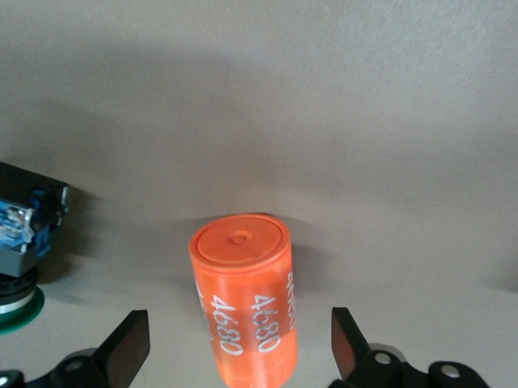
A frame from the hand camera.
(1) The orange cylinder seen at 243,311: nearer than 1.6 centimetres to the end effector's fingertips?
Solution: no
